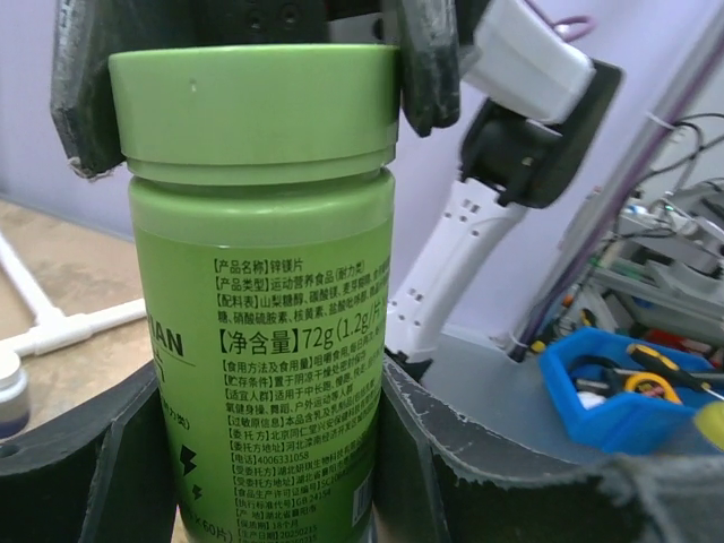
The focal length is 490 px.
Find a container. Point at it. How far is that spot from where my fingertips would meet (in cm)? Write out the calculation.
Where the fingertips would meet: pixel (278, 354), depth ~ 14.8 cm
Container: pixel (258, 123), depth ~ 6.8 cm
Ahead = object depth - fingertip depth = 6.8 - 14.8 = -8.0 cm
Right of the fingertips ~ 0.1 cm
Down from the fingertips ~ -4.5 cm
Straight-line distance = sqrt(ahead**2 + right**2 + down**2) = sqrt((-8.0)**2 + 0.1**2 + (-4.5)**2) = 9.2 cm
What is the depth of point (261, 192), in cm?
7.4
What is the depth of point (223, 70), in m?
0.065
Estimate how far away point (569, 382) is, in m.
0.710
